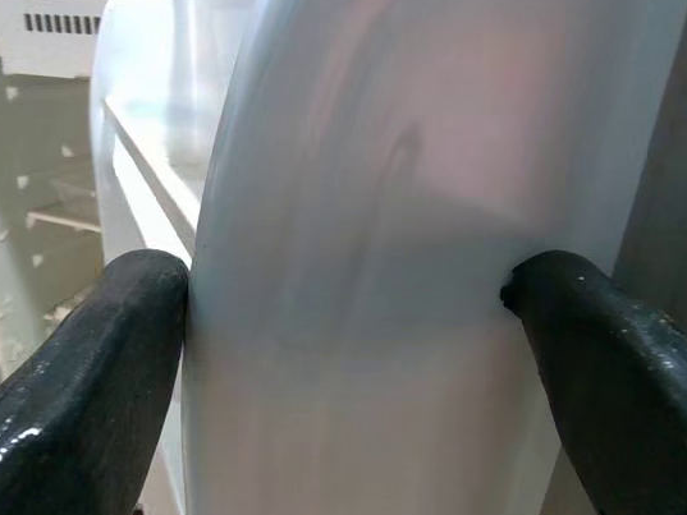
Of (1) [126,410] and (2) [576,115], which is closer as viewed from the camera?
(1) [126,410]

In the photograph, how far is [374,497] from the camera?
117mm

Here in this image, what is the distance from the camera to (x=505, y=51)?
0.290ft

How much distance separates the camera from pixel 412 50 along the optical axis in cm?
8.2

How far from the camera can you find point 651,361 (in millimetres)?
68

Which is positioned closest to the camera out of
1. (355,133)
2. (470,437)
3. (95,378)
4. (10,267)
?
(95,378)

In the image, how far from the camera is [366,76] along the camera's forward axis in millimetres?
80

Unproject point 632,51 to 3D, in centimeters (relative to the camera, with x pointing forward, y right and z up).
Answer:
(9.4, 5.2, 3.7)

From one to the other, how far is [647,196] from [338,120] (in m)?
0.06

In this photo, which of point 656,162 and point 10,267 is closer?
point 656,162

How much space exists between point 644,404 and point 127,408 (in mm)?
68

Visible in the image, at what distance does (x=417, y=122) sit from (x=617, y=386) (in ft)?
0.17

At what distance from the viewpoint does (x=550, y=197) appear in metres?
0.10

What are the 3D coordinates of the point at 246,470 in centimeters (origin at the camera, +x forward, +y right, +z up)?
(10.4, -2.0, -4.4)

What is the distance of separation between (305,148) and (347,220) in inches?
0.57

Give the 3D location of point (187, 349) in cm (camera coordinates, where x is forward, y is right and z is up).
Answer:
(9.5, -2.9, -1.7)

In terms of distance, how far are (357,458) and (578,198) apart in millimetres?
70

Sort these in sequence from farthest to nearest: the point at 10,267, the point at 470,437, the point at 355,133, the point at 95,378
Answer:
the point at 10,267 → the point at 470,437 → the point at 355,133 → the point at 95,378

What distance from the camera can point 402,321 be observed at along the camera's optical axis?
0.324 ft

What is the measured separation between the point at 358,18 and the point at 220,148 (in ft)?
0.10

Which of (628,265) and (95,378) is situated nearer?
(95,378)

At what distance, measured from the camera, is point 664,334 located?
0.07 meters

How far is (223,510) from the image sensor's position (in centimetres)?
10.9
